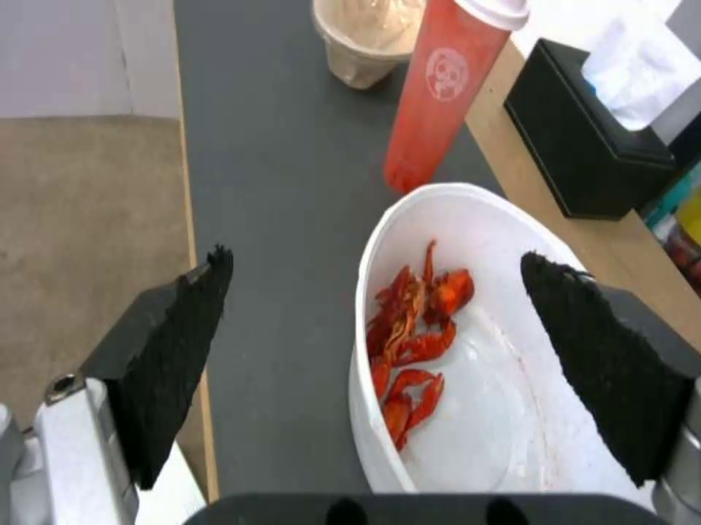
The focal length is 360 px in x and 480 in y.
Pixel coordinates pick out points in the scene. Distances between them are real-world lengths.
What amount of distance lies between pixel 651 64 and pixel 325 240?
0.483 metres

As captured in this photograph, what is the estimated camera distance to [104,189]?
46.16 inches

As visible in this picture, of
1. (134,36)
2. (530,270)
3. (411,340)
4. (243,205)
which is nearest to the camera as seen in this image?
(530,270)

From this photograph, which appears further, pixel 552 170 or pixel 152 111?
pixel 152 111

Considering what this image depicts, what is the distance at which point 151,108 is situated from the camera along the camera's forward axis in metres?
1.351

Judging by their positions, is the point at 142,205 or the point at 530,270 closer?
the point at 530,270

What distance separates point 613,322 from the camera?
8.4 centimetres

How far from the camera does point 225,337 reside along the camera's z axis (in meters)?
0.285

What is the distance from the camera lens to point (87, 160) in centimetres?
120.3

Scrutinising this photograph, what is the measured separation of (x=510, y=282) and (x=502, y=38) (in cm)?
16.3

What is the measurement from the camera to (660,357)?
2.87 inches

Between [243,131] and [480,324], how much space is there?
0.983 ft

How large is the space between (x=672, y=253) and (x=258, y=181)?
82.7cm

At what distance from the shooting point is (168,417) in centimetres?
8.3

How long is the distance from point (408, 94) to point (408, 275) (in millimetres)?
146

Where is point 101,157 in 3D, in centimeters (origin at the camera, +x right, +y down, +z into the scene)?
(-86.9, -27.4, 122.6)

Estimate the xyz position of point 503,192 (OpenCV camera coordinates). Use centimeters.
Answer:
(21.1, -7.2, 49.0)

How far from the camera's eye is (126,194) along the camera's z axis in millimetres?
1188

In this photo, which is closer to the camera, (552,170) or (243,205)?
(243,205)

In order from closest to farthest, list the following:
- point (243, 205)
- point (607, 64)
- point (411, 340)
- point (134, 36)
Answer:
point (411, 340) < point (243, 205) < point (607, 64) < point (134, 36)

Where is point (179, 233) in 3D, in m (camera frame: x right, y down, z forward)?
(-0.574, -0.072, 1.181)

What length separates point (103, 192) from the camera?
1165 mm

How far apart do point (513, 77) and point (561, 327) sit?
2.271 feet
